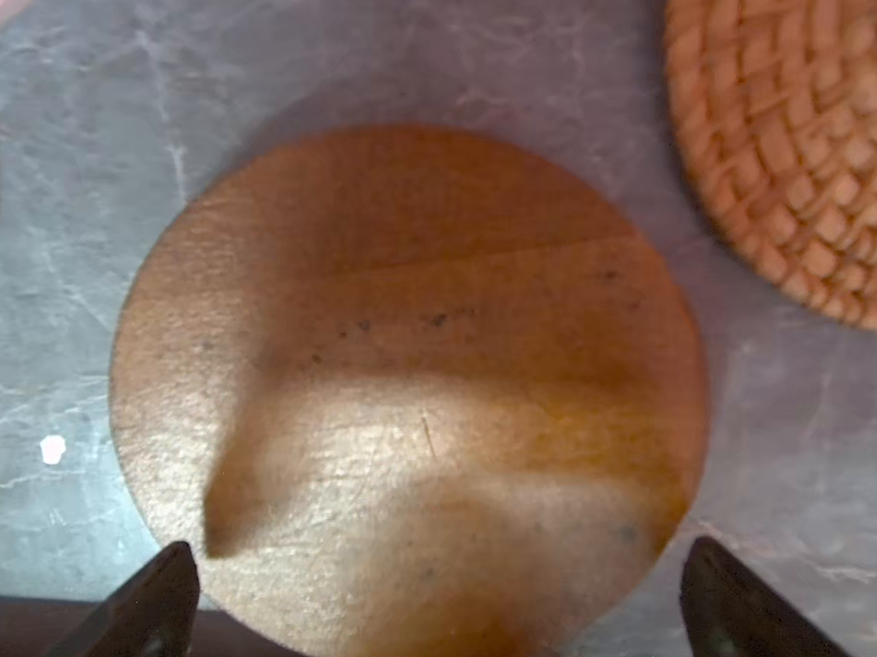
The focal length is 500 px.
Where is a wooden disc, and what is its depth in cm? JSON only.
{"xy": [409, 384], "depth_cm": 8.9}
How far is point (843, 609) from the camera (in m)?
0.116
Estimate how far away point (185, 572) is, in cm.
9.4
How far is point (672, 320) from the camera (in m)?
0.083
